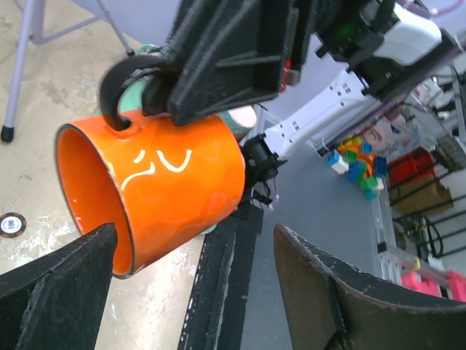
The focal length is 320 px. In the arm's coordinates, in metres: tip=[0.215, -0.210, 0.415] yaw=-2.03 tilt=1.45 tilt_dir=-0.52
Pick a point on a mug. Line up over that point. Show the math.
Mug: pixel (152, 191)
Where the gripper would land: (172, 250)
Offset right in the image ≈ -0.021 m
Offset up in the image ≈ 0.018 m
Image right, in the arm's axes = (cos(yaw), sin(yaw)) = (cos(-2.03), sin(-2.03)) = (-0.443, -0.896)
Image up, in the arm's axes = (-sin(yaw), cos(yaw)) = (0.896, -0.443)
Move = offset right · image right + offset up · image up = -0.021 · (-0.443, -0.896) + 0.018 · (0.896, -0.443) = (0.025, 0.011) m
Goal = tip + move = (0.215, -0.210) + (0.025, 0.011) = (0.240, -0.199) m
Length of the move = √(0.025² + 0.011²) = 0.027 m
Lined up before moving (within 0.02 m)? 0.027 ≥ 0.02, so no
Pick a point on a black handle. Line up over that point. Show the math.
Black handle: pixel (116, 92)
Where the gripper would land: (172, 250)
Offset right in the image ≈ -0.049 m
Offset up in the image ≈ 0.050 m
Image right, in the arm's axes = (cos(yaw), sin(yaw)) = (cos(-2.03), sin(-2.03)) = (-0.443, -0.896)
Image up, in the arm's axes = (-sin(yaw), cos(yaw)) = (0.896, -0.443)
Move = offset right · image right + offset up · image up = -0.049 · (-0.443, -0.896) + 0.050 · (0.896, -0.443) = (0.067, 0.022) m
Goal = tip + move = (0.215, -0.210) + (0.067, 0.022) = (0.282, -0.188) m
Length of the move = √(0.067² + 0.022²) = 0.071 m
Lined up before moving (within 0.02 m)? 0.071 ≥ 0.02, so no
